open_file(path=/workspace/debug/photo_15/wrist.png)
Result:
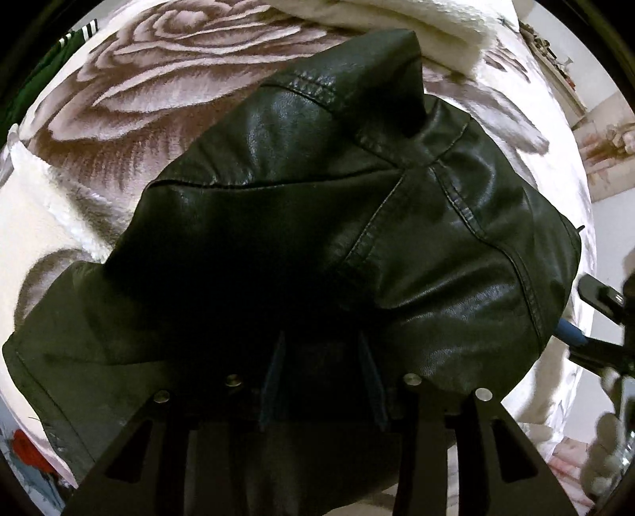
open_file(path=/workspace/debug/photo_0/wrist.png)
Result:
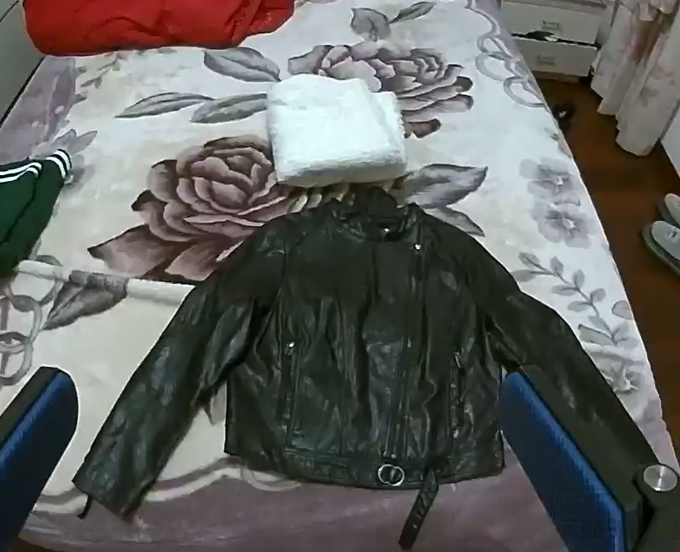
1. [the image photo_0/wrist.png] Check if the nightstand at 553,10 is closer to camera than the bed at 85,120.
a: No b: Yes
a
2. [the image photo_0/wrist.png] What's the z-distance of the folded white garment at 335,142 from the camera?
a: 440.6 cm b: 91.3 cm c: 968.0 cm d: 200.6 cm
b
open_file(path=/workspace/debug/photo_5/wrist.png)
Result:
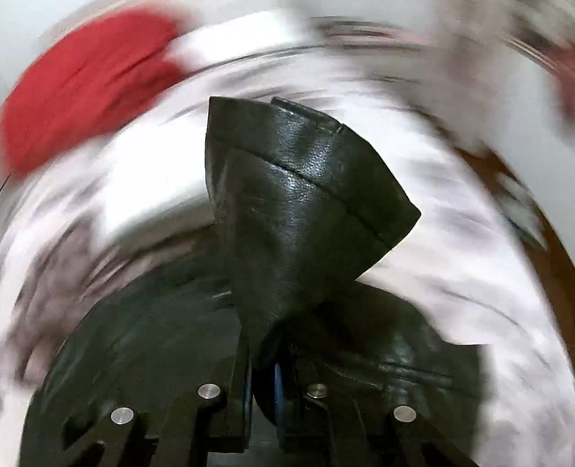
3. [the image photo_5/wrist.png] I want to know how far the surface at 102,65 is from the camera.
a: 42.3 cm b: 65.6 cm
b
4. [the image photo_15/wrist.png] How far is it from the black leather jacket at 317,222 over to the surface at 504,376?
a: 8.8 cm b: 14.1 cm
b
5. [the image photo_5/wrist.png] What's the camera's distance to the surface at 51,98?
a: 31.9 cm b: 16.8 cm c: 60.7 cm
c
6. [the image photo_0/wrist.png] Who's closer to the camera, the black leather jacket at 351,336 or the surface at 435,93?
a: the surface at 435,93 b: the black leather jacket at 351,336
b
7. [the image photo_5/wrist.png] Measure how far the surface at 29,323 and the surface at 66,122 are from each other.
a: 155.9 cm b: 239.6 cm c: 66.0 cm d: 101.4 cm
c
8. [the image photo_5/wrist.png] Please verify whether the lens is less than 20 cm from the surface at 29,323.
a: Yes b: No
b
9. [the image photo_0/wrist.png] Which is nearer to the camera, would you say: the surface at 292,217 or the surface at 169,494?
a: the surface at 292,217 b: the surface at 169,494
b
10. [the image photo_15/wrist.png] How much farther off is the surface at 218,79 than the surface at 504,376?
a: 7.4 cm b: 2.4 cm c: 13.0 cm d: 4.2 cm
d
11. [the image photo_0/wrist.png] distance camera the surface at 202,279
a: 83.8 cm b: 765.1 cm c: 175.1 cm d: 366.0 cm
a
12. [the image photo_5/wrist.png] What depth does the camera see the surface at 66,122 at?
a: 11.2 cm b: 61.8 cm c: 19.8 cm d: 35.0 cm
b
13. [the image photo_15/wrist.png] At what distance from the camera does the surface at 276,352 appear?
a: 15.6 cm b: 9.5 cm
b
